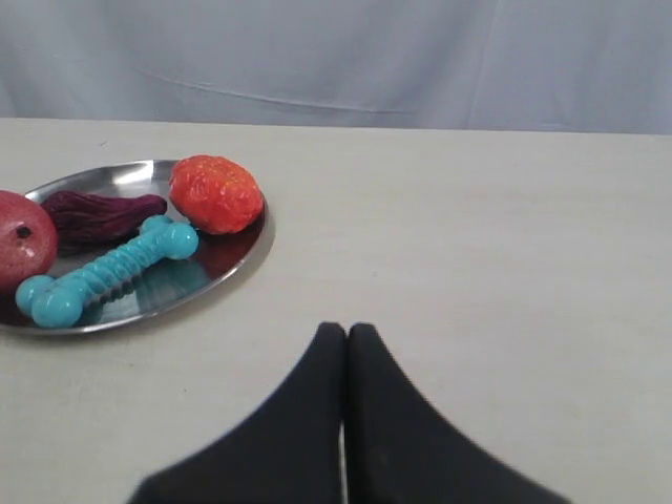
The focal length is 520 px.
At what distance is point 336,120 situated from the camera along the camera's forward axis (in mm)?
1167

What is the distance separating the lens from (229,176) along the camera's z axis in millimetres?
474

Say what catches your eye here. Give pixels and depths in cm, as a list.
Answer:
- steel plate (226, 264): 43.8 cm
- turquoise bone (107, 270): 40.7 cm
- smooth red ball (22, 239): 40.0 cm
- knobbly orange ball (214, 193): 46.3 cm
- dark purple elongated toy (100, 210): 46.1 cm

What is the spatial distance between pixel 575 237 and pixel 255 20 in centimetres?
81.3

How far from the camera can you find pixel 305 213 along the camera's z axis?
52.2 cm

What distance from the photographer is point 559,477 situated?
28.6cm

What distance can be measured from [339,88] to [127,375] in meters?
0.89

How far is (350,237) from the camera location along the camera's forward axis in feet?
1.59

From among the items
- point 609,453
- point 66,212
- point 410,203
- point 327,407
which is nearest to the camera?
point 327,407

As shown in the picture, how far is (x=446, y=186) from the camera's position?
0.56m

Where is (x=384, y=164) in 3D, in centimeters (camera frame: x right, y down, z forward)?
(5.9, -7.9, 61.3)

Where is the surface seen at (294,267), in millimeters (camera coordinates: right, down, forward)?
(-35, 31, 446)

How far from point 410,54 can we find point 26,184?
2.467ft

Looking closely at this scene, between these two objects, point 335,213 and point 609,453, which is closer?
point 609,453

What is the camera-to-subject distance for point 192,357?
0.36 m

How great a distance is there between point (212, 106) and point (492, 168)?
2.506ft

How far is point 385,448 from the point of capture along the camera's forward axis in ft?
0.23

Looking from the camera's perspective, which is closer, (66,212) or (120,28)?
(66,212)
